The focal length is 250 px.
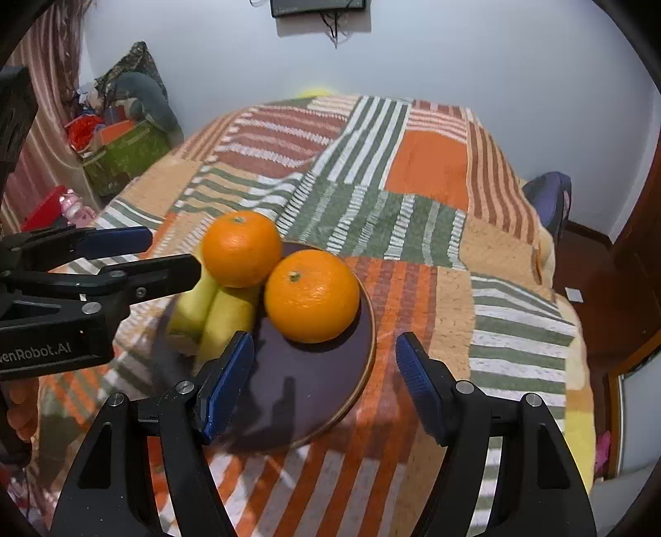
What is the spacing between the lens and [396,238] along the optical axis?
0.951 ft

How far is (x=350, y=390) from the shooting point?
15.0 centimetres

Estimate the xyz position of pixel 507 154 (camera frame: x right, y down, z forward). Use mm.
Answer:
(938, -609, 938)

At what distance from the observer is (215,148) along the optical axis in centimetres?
38.0

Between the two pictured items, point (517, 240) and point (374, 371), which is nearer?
point (374, 371)

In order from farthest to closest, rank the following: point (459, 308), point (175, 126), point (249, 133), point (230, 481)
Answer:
point (175, 126) → point (249, 133) → point (459, 308) → point (230, 481)

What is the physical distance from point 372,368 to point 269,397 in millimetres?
77

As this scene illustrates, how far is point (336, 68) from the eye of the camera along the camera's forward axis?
869 mm

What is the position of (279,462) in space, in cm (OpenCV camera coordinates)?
(-2.8, 12.3, 13.2)

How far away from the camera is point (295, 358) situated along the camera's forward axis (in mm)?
185

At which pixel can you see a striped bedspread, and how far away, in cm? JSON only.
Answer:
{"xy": [417, 231], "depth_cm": 29.1}

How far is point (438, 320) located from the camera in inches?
7.36

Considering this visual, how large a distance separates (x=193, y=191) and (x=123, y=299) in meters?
0.310

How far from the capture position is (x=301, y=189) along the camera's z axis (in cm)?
31.9

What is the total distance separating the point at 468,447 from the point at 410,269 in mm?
197

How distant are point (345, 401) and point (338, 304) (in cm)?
6.3

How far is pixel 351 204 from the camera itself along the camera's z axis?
308 millimetres

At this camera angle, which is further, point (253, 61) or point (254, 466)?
point (253, 61)
